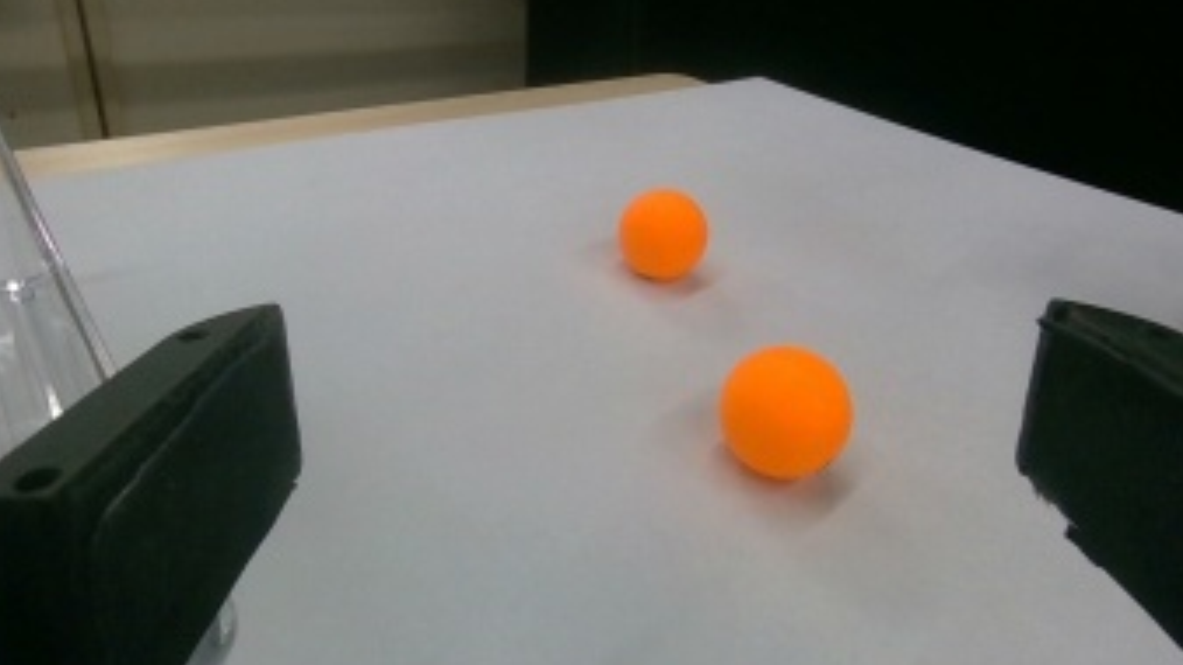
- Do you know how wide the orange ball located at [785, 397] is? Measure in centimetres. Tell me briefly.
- About 3.8 cm.
